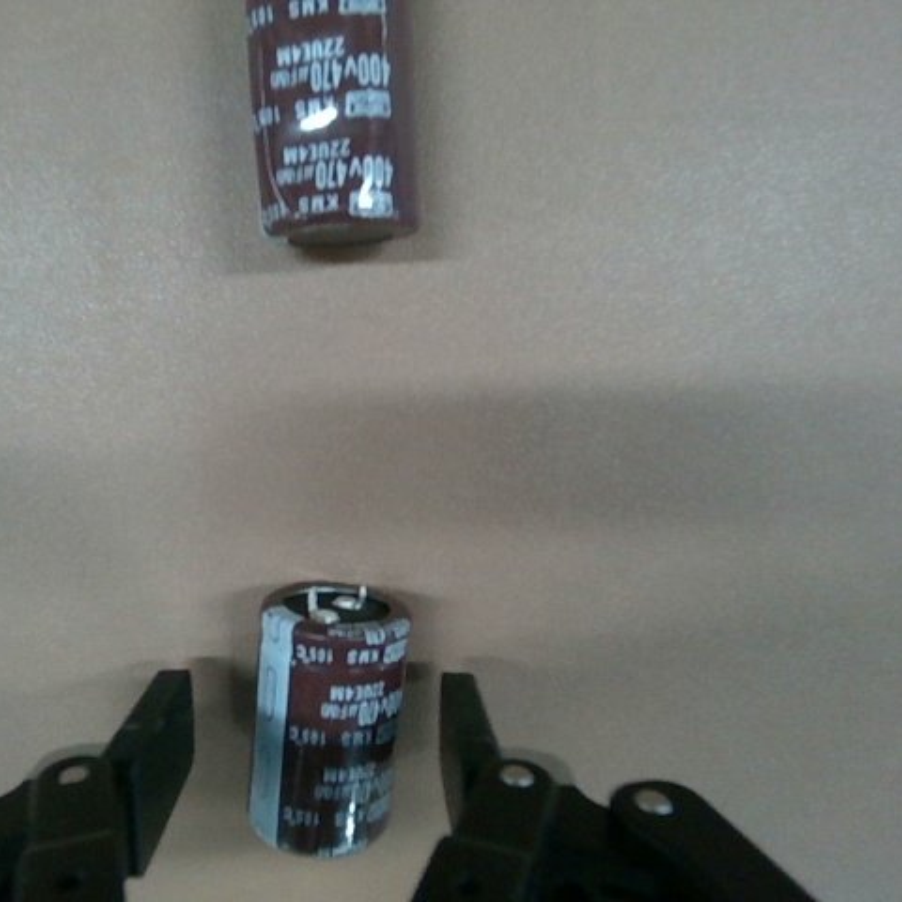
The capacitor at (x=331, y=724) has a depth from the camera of 14 cm.
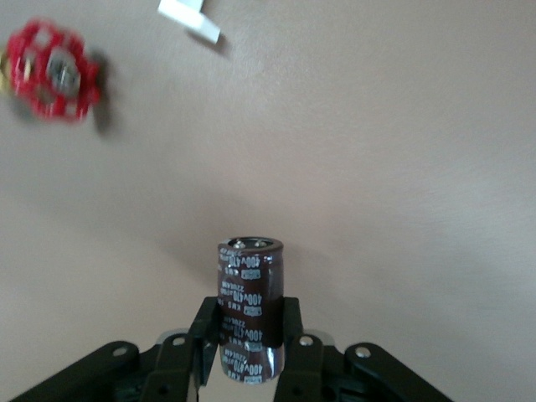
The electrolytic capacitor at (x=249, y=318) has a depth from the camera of 14 cm.
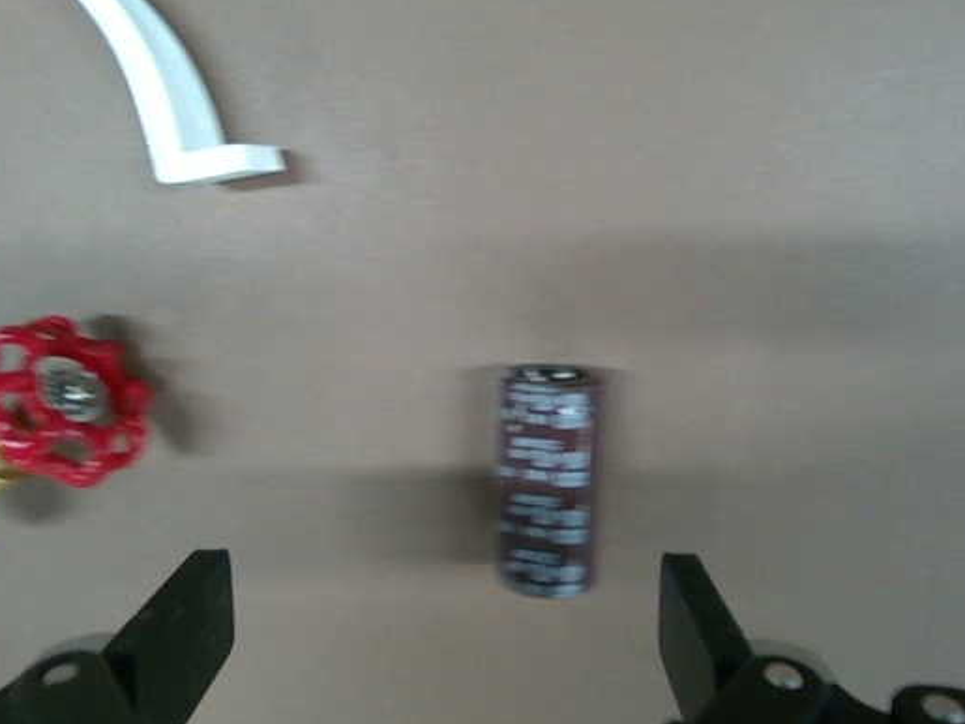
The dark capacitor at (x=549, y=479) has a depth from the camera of 20 cm.
